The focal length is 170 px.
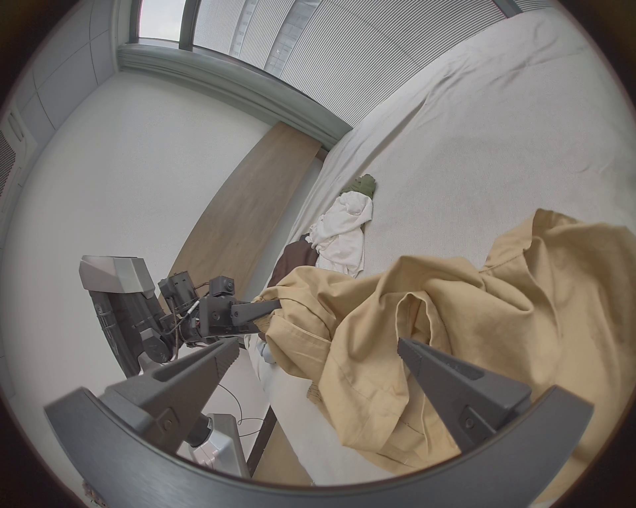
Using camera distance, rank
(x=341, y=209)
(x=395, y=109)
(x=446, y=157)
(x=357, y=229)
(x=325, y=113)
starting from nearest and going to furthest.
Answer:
(x=446, y=157) → (x=357, y=229) → (x=341, y=209) → (x=395, y=109) → (x=325, y=113)

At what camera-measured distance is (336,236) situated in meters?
0.377

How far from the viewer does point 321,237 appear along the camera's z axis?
40.6 cm

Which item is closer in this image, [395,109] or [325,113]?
[395,109]

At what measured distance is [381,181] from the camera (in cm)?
39.1

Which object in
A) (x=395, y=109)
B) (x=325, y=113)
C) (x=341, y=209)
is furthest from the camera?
(x=325, y=113)

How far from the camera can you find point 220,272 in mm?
798

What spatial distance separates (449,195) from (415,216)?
6.4 centimetres

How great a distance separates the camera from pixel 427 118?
1.026ft

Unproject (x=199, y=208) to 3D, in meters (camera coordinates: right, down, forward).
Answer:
(-0.662, -0.261, 0.834)

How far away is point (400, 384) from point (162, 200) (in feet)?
3.915

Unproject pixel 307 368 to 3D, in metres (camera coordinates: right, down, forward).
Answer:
(-0.009, 0.110, 0.147)

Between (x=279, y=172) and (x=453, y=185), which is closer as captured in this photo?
(x=453, y=185)

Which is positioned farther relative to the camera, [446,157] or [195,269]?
[195,269]

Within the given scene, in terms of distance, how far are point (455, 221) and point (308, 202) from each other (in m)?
0.797

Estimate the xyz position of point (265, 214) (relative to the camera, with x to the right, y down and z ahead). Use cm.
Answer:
(-29.3, -22.9, 94.8)

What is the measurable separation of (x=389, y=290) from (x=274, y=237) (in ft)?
2.927

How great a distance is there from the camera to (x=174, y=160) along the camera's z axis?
784 millimetres

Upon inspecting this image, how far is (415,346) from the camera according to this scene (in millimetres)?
73

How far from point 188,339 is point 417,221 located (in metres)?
0.405

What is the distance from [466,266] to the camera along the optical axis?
11.7cm

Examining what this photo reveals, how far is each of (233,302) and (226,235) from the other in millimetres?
740

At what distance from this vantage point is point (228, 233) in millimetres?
846
